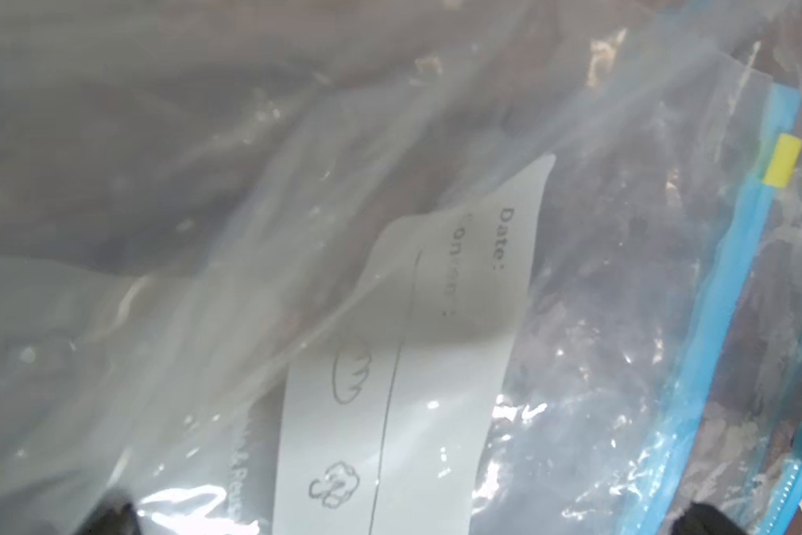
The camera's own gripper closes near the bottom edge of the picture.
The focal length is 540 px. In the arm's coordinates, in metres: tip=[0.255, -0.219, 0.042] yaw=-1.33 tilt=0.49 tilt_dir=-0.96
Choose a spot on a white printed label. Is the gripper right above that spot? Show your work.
White printed label: at (393, 390)
Spot straight below the gripper: (356, 442)
Gap right in the picture ≈ 0.009 m
Gap up in the picture ≈ 0.010 m
Picture right, in the arm's axes = (cos(yaw), sin(yaw)) = (cos(-1.33), sin(-1.33)) = (0.238, -0.971)
Picture up, in the arm's axes = (-sin(yaw), cos(yaw)) = (0.971, 0.238)
Move = gap right * picture right + gap up * picture up = 0.009 * (0.238, -0.971) + 0.010 * (0.971, 0.238) = (0.012, -0.006) m
Target = tip + move = (0.255, -0.219) + (0.012, -0.006) = (0.267, -0.225) m
Length of the move = sqrt(0.012^2 + (-0.006)^2) = 0.013 m
Lined up (within 0.02 m)? 0.013 < 0.02, so yes
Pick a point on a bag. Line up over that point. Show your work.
Bag: at (234, 122)
Spot straight below the gripper: (356, 442)
Gap right in the picture ≈ -0.020 m
Gap up in the picture ≈ 0.067 m
Picture right, in the arm's axes = (cos(yaw), sin(yaw)) = (cos(-1.33), sin(-1.33)) = (0.238, -0.971)
Picture up, in the arm's axes = (-sin(yaw), cos(yaw)) = (0.971, 0.238)
Move = gap right * picture right + gap up * picture up = -0.020 * (0.238, -0.971) + 0.067 * (0.971, 0.238) = (0.060, 0.035) m
Target = tip + move = (0.255, -0.219) + (0.060, 0.035) = (0.315, -0.184) m
Length of the move = sqrt(0.060^2 + 0.035^2) = 0.069 m
Lined up before moving (within 0.02 m)? 0.069 >= 0.02, so no
